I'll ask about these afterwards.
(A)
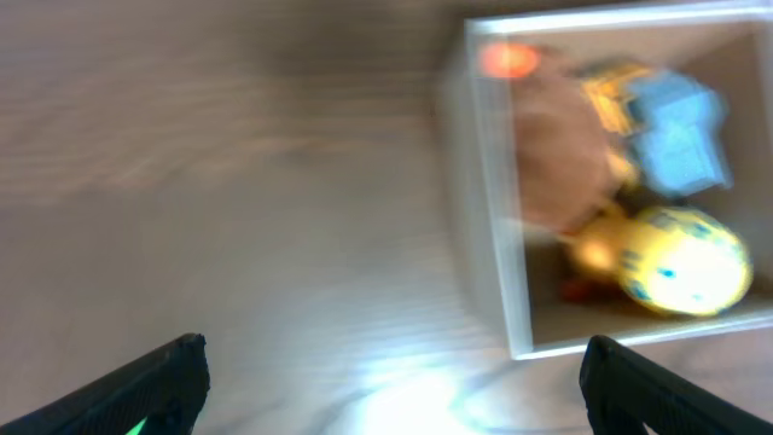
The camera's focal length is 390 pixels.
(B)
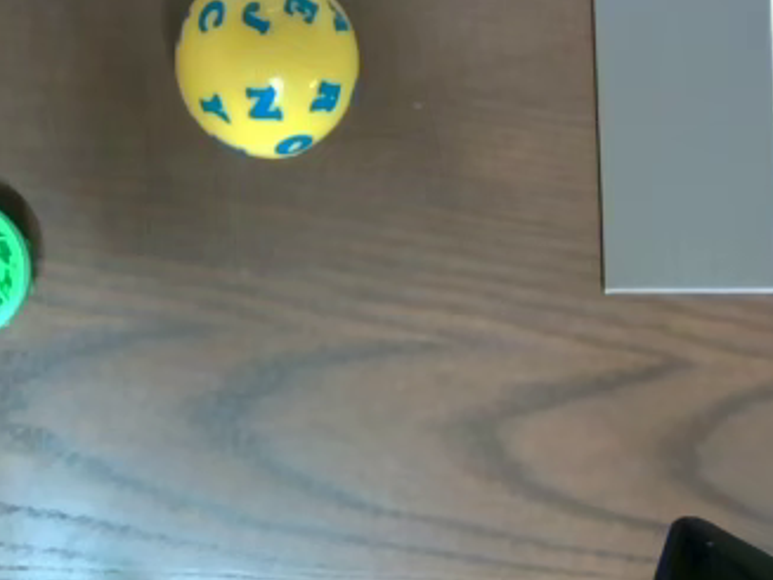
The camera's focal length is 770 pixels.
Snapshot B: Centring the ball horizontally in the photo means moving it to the right.
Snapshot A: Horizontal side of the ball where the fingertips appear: left
